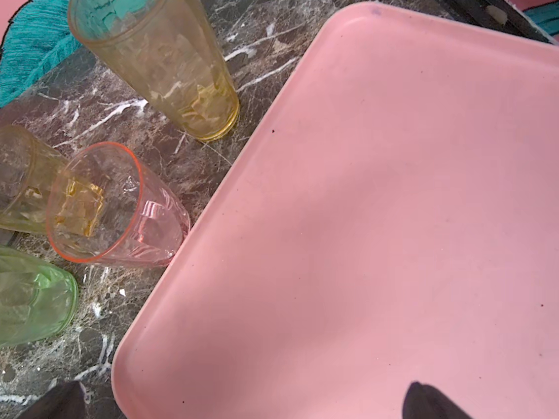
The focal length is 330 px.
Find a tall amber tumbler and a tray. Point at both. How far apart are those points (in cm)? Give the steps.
Tall amber tumbler: pixel (141, 46), depth ≈ 20.7 cm
Tray: pixel (457, 224), depth ≈ 23.0 cm
Gap across the image ≈ 23.6 cm
Depth gap = 23.0 − 20.7 = 2.3 cm
Straight-line distance = √(gap across the image² + depth gap²) = √(23.6² + 2.3²) = 23.7 cm
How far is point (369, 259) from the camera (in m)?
0.243
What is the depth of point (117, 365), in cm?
28.0
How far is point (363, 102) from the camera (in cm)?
28.0
